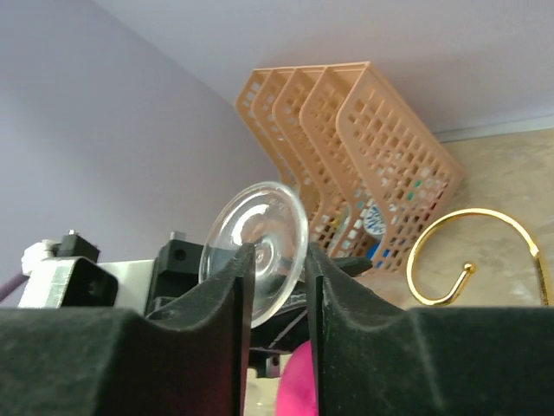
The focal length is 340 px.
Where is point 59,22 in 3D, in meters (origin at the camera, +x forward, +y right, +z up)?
(0.592, -0.394, 0.336)

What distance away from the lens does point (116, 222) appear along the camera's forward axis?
0.68 m

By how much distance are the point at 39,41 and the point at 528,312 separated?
76.7cm

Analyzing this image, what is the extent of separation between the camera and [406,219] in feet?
1.69

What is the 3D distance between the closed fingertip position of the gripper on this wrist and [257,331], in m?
0.09

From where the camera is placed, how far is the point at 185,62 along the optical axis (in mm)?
713

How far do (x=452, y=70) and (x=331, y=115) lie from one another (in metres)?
0.19

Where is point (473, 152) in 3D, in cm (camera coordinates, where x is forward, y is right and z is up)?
(55.1, 31.1, 9.7)

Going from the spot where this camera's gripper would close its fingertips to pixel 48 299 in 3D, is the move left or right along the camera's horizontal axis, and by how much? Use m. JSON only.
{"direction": "left", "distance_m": 0.111}

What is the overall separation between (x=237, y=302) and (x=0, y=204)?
66.8cm

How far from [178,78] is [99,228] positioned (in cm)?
35.2

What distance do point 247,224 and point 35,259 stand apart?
11.2 cm

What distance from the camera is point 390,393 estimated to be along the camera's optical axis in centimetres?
4.4

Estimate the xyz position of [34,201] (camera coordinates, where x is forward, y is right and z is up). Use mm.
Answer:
(596, -441, 20)

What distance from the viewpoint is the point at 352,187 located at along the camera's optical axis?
1.782 ft

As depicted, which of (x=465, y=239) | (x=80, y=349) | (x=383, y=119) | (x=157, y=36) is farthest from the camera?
(x=157, y=36)

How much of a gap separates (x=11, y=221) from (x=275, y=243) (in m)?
0.63

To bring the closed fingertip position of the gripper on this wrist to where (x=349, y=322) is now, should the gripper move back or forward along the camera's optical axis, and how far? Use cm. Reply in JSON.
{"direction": "back", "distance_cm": 8.7}

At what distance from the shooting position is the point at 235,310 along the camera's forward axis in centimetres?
8.6

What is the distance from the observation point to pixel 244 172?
2.766 ft

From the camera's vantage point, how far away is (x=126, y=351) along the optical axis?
35 mm

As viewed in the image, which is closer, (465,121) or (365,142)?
(365,142)

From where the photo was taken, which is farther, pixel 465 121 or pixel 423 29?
pixel 465 121

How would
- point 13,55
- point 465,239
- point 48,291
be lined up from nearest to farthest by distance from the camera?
point 48,291 → point 465,239 → point 13,55

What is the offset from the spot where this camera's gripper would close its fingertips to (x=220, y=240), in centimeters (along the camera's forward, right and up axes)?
(2.9, -3.2, 0.1)

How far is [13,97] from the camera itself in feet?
1.86

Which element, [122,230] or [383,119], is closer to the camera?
[383,119]
